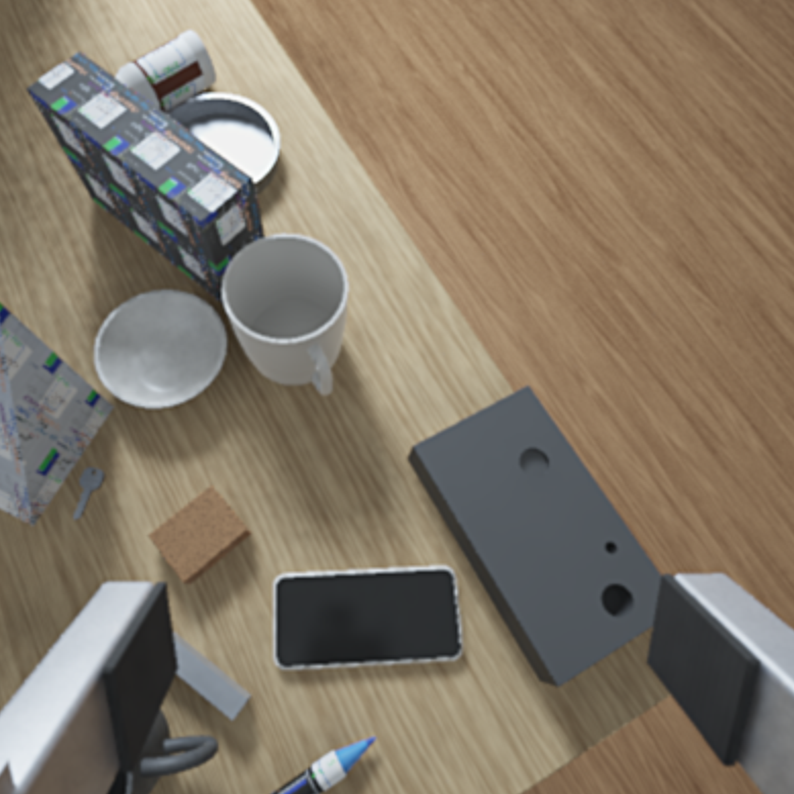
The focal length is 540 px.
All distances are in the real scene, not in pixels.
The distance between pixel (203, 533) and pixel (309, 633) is 11 cm.
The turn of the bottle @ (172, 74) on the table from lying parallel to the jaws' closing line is 40 deg.
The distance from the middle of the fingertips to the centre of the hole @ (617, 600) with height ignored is 20 cm.
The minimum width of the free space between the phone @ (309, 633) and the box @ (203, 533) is 4 cm.
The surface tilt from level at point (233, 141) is 0 deg.
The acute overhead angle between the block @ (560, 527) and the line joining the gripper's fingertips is 62 deg.
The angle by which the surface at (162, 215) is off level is 90 deg.
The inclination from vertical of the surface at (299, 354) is 2 deg.
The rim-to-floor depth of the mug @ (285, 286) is 8 cm.
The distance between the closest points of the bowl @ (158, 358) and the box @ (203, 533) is 8 cm.
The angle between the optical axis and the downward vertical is 23 deg.
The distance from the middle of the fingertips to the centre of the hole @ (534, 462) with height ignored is 19 cm.
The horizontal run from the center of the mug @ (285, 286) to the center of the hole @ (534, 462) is 24 cm.
